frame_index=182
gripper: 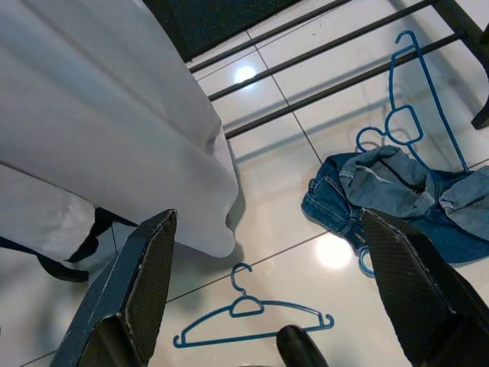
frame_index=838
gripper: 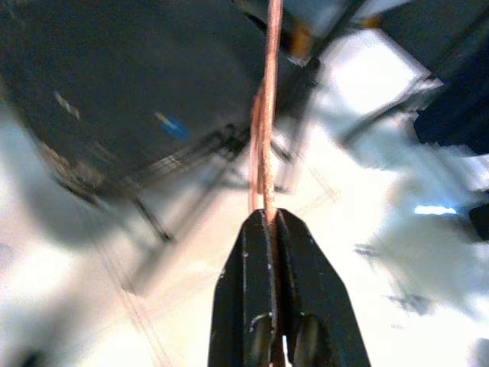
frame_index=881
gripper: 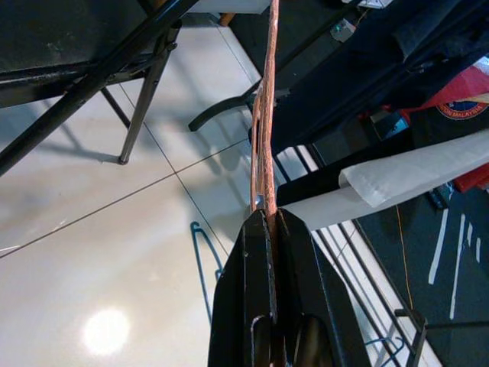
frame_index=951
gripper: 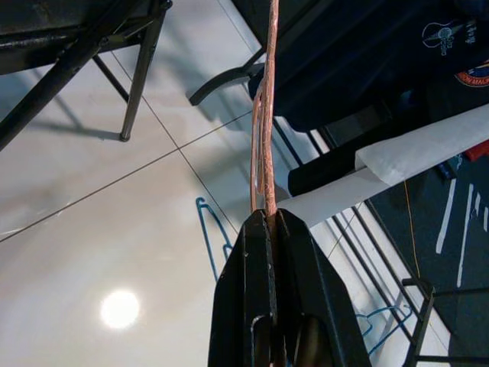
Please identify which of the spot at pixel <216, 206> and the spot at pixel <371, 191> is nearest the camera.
spot at pixel <371, 191>
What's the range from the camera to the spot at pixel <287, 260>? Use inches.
3.0
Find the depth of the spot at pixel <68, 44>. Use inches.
13.9
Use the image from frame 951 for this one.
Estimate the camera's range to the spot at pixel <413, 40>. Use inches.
24.5
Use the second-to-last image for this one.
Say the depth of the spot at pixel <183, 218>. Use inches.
36.0
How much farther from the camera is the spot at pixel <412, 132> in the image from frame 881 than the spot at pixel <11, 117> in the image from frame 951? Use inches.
13.9
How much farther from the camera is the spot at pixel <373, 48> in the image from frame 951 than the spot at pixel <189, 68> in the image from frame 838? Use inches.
7.6
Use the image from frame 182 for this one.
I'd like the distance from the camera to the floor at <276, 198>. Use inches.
30.1
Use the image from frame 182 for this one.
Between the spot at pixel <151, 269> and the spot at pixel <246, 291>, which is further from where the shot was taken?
spot at pixel <246, 291>
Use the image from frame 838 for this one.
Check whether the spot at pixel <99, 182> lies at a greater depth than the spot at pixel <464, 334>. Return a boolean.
False
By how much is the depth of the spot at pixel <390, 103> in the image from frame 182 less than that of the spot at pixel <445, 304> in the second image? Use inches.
5.5
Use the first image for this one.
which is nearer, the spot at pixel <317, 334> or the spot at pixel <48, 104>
spot at pixel <48, 104>
